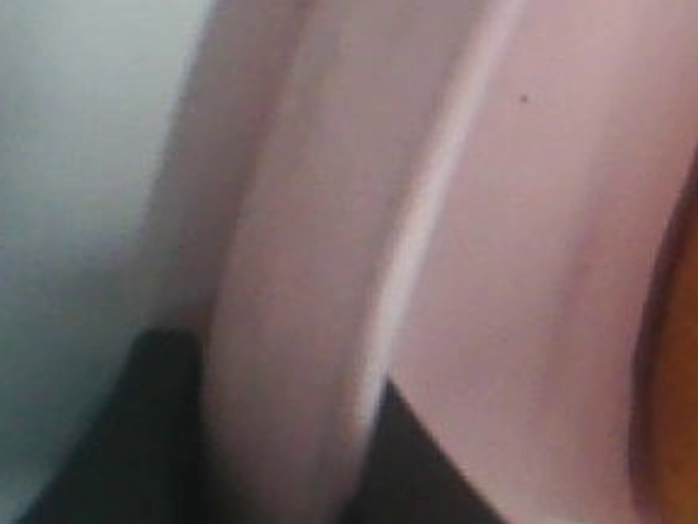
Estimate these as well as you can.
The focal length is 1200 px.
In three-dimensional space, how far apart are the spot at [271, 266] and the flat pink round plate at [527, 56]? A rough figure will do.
2 in
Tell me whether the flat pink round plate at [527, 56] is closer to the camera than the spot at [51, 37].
No
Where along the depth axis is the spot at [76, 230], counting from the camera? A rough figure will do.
4 in
